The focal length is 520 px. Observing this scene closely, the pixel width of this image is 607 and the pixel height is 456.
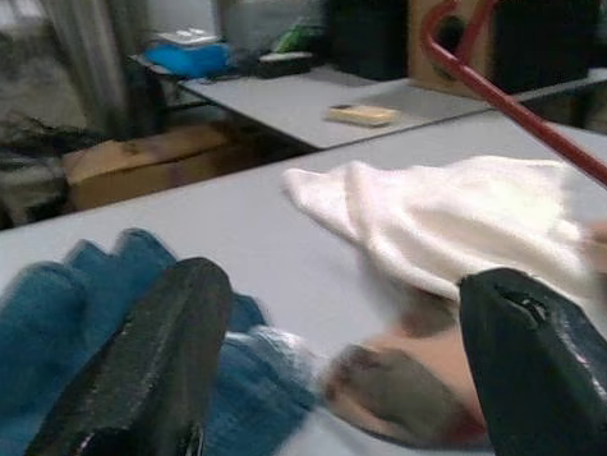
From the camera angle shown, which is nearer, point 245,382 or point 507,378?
point 507,378

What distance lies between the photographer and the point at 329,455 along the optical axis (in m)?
0.28

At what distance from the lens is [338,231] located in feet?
1.68

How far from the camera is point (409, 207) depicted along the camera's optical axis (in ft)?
1.53

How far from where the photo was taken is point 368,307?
15.55 inches

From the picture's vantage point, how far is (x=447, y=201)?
426mm

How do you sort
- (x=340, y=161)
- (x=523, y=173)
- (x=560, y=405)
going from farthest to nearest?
(x=340, y=161) > (x=523, y=173) > (x=560, y=405)

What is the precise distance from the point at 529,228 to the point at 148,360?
32.6 centimetres

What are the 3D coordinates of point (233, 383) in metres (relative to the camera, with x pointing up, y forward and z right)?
(-0.081, 0.268, -0.037)

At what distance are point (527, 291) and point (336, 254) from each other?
0.39 m

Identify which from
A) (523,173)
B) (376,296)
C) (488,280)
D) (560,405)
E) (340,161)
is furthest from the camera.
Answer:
(340,161)

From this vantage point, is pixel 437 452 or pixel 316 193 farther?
pixel 316 193

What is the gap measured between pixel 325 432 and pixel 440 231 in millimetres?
178

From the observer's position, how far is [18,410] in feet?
0.81

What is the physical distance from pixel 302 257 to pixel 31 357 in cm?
25.3

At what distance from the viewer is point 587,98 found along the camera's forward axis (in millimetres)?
996

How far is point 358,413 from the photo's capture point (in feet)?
0.97

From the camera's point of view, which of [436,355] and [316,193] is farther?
[316,193]

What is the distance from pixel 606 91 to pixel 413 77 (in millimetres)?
369

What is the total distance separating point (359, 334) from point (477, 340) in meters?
0.28

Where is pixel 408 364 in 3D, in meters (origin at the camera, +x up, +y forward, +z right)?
(-0.075, 0.281, 0.057)

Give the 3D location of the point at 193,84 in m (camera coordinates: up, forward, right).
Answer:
(0.353, 1.303, -0.272)

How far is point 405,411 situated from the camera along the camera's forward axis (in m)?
0.28
